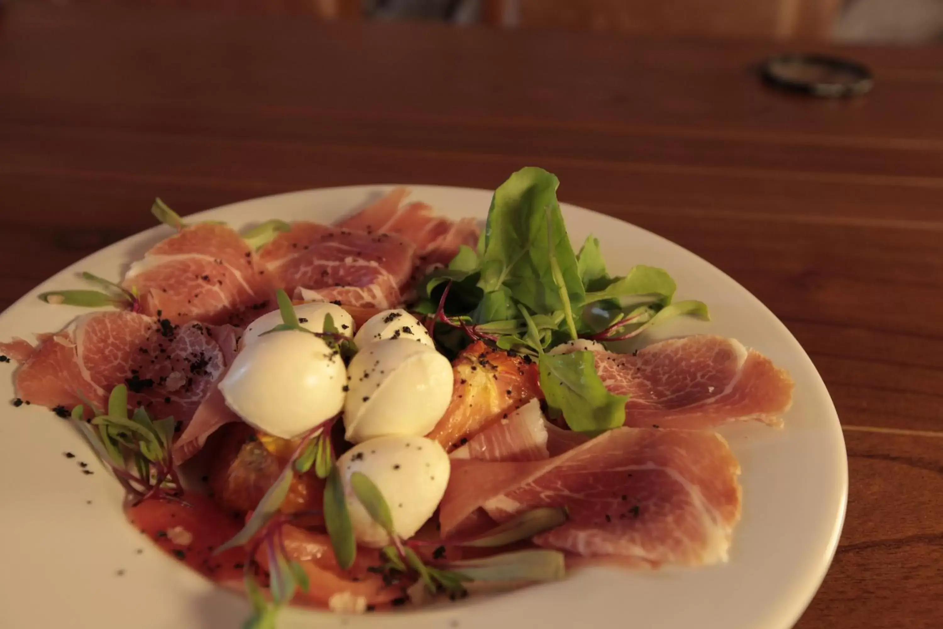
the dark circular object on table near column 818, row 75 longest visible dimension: 71 mm.
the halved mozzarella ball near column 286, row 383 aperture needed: 37 mm.
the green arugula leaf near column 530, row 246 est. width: 31 mm.
